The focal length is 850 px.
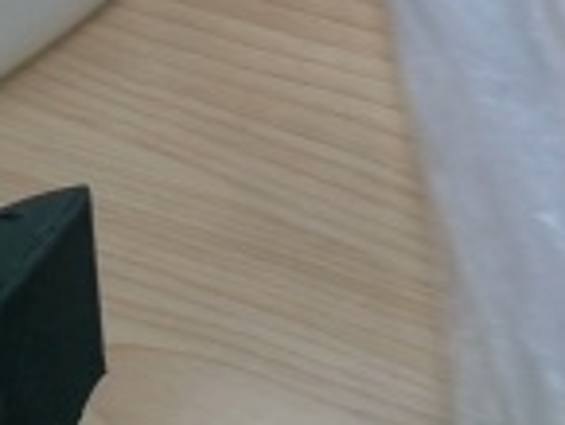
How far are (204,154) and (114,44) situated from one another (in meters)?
0.06

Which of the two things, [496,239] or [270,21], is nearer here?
[496,239]

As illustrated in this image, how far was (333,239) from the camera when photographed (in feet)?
0.60

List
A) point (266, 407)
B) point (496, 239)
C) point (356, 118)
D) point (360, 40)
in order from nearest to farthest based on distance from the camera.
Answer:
point (266, 407) → point (496, 239) → point (356, 118) → point (360, 40)

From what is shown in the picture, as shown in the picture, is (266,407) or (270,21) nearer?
(266,407)

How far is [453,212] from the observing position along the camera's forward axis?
18.3 centimetres

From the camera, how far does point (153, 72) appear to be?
0.754ft

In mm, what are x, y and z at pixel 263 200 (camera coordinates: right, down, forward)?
(-4, -3, 192)

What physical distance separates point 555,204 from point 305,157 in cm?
5.8

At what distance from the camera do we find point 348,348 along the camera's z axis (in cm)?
16.3

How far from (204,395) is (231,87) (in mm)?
91

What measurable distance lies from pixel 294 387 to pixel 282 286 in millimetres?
24

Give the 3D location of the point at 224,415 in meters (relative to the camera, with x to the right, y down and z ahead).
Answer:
(-0.010, 0.037, 0.156)

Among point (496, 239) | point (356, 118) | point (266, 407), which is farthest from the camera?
point (356, 118)

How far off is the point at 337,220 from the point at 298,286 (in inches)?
0.76

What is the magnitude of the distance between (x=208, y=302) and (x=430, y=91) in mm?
80

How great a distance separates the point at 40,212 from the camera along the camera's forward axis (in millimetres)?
95

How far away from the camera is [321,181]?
19.4 centimetres

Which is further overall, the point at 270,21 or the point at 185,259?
the point at 270,21

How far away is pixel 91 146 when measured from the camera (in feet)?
0.69

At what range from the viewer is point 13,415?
7.7cm

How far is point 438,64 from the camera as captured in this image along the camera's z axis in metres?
0.22

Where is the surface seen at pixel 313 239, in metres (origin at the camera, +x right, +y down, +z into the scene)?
(0.007, 0.006, 0.183)
